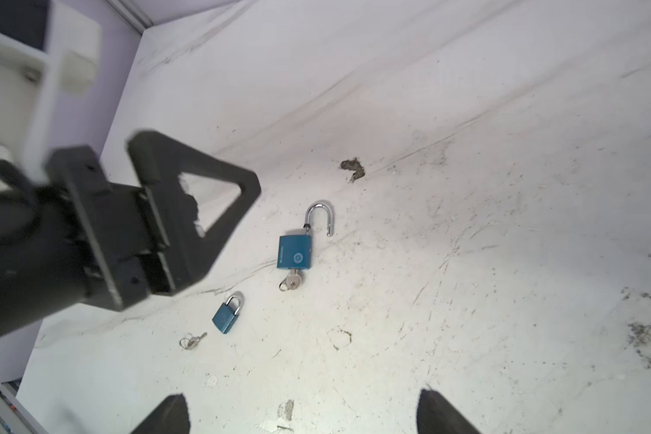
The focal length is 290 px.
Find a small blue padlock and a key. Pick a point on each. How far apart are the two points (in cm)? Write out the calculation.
Small blue padlock: pixel (224, 319), depth ≈ 34.3 cm
Key: pixel (189, 343), depth ≈ 36.8 cm
Difference in the image plane ≈ 6.0 cm
Depth difference = 36.8 − 34.3 = 2.5 cm
Total distance = √(difference in the image plane² + depth difference²) = √(6.0² + 2.5²) = 6.5 cm
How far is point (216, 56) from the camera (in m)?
0.486
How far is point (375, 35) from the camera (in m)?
0.354
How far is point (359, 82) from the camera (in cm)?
34.9
